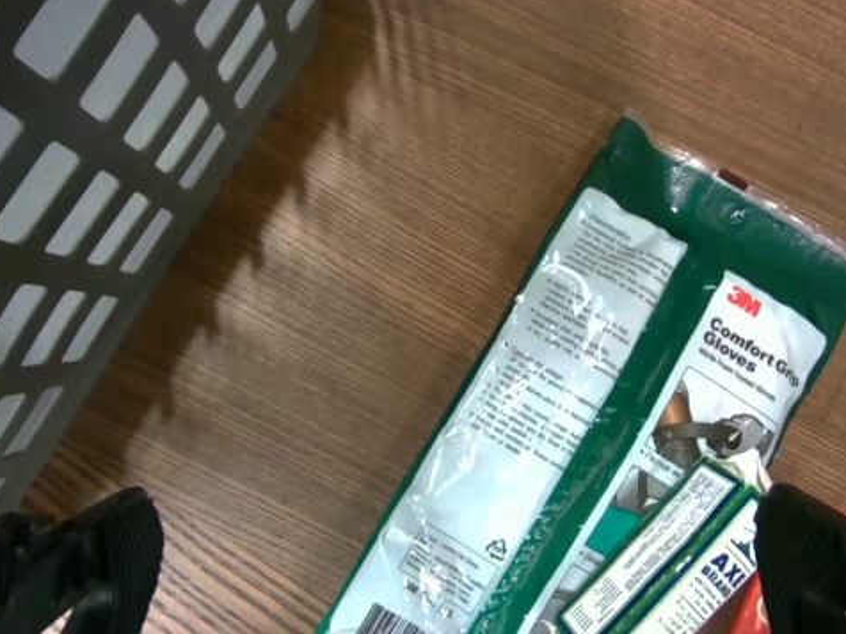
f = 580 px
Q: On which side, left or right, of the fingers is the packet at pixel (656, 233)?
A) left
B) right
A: B
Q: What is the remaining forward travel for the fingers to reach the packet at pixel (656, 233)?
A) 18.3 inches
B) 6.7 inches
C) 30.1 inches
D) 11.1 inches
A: B
